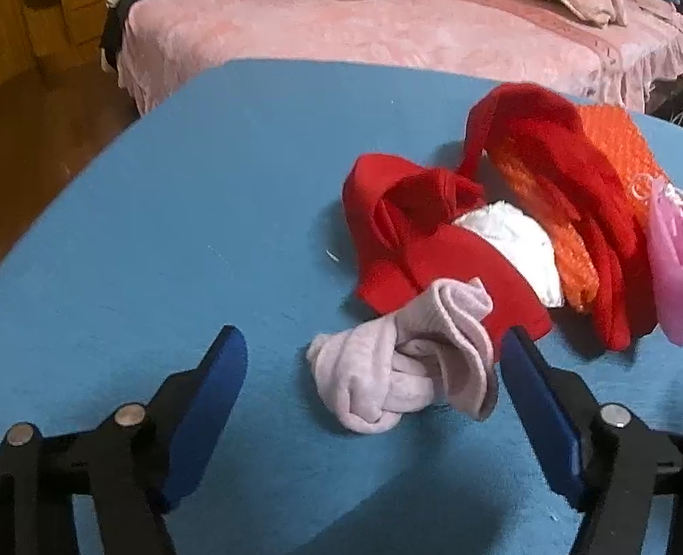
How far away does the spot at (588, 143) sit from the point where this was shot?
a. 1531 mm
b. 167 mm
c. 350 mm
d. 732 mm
b

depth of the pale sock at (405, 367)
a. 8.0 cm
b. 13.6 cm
b

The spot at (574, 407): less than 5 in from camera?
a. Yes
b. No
a

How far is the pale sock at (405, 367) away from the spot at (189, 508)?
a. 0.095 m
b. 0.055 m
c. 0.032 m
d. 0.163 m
a

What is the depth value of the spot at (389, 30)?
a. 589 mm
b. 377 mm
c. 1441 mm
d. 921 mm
a

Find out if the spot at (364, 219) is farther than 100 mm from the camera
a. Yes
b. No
a

